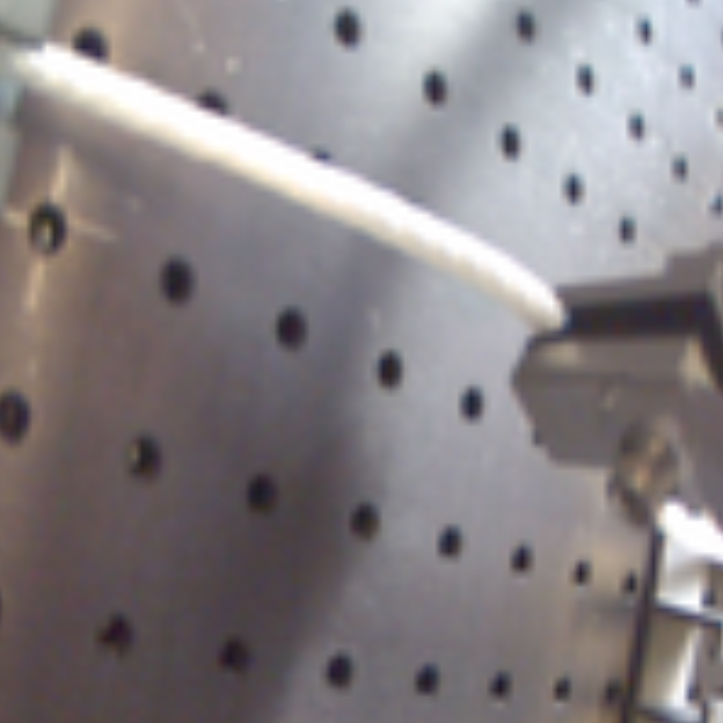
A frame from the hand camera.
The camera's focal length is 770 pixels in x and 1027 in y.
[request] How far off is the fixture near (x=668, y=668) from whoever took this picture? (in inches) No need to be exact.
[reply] 9 in
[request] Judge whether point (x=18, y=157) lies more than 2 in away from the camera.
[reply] yes
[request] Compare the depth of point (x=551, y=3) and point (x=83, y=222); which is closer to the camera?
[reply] point (x=83, y=222)
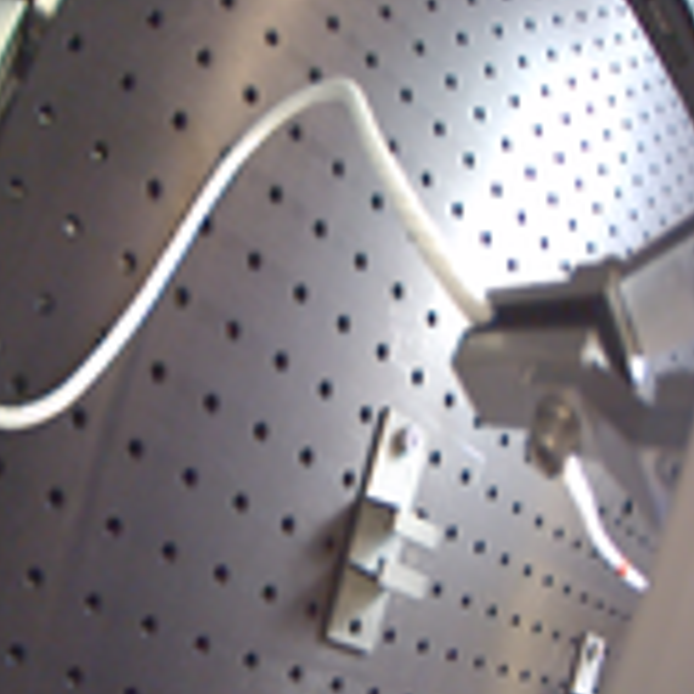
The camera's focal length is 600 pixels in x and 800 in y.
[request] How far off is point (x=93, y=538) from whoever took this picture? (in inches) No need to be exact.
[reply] 8 in
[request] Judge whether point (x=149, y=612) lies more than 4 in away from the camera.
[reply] yes
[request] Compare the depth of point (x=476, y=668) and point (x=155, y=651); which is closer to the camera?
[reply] point (x=155, y=651)
